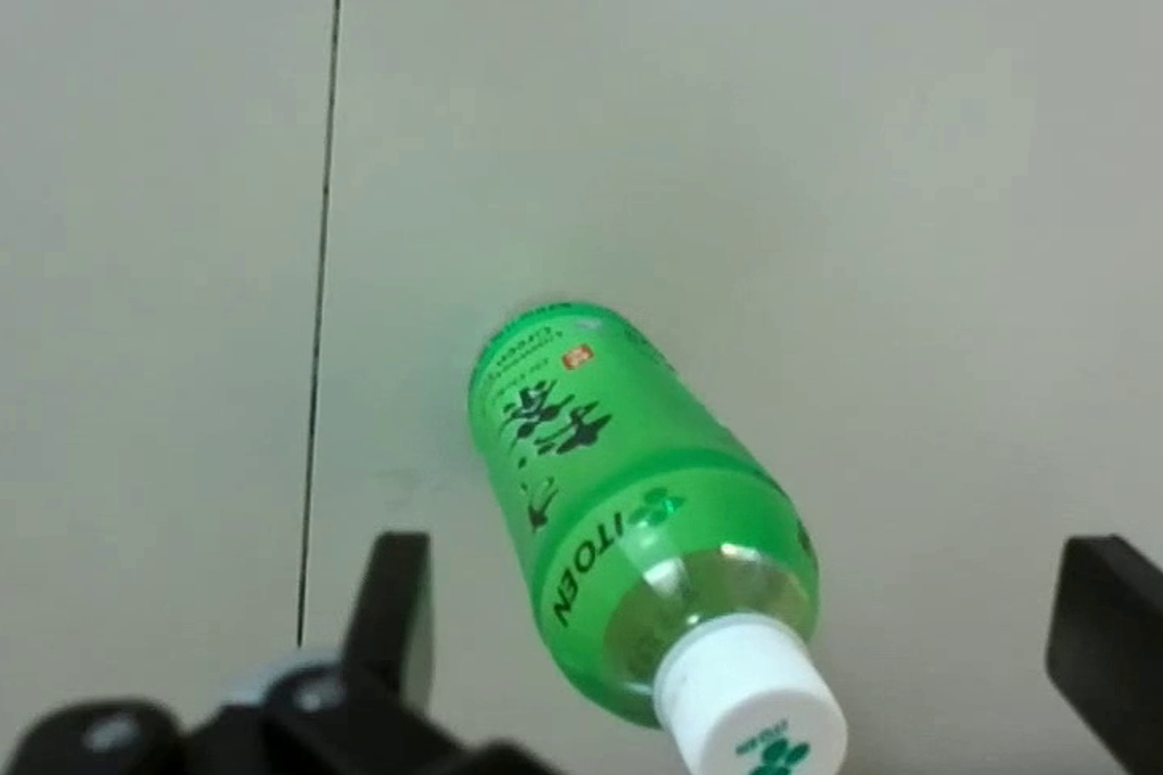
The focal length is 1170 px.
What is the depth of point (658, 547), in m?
0.253
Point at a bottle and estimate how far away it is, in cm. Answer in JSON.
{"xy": [650, 517], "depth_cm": 25.8}
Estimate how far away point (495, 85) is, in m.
0.369
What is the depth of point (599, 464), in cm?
28.1
